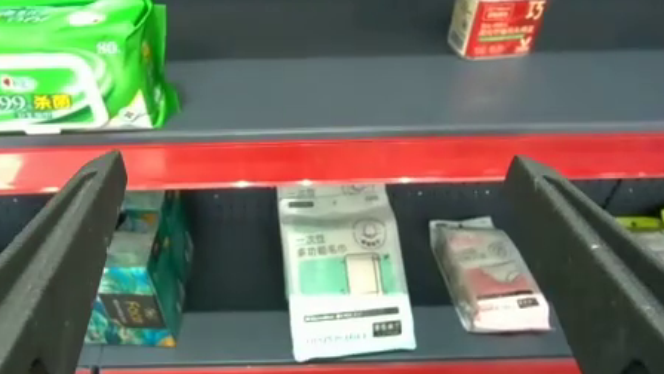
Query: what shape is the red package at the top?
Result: it's a box shape with flat sides and straight edges.
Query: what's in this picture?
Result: two dark store shelves with a red edge hold a few packaged goods, including a green pack of wipes, a red box and some white packets, with two dark gripper fingers reaching in from the sides.
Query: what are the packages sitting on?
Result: dark grey shelves
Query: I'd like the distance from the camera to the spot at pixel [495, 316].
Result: about 73.1 cm
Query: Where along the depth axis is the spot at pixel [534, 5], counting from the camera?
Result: about 49.2 cm
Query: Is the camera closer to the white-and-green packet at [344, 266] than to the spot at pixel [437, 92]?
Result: nope
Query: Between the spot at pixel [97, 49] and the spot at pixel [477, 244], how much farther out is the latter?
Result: about 49.4 cm
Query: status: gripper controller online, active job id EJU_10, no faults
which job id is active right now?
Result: EJU_10
